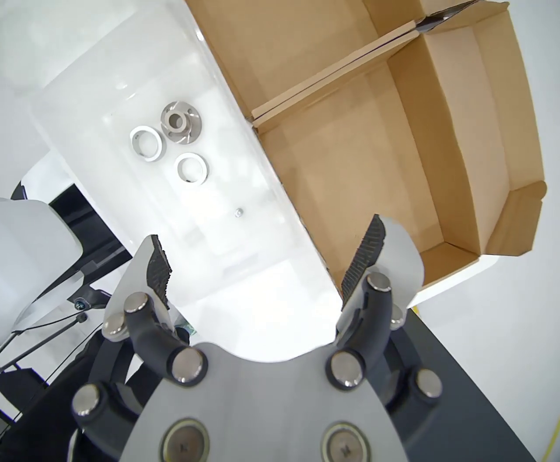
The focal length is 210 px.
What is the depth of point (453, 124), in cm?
23.3
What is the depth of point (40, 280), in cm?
32.5
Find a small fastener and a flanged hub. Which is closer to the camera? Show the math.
Small fastener: pixel (239, 212), depth ≈ 33.8 cm
Flanged hub: pixel (179, 123), depth ≈ 28.6 cm
Compare the depths: 28.6 < 33.8
Answer: flanged hub
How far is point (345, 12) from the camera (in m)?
0.250
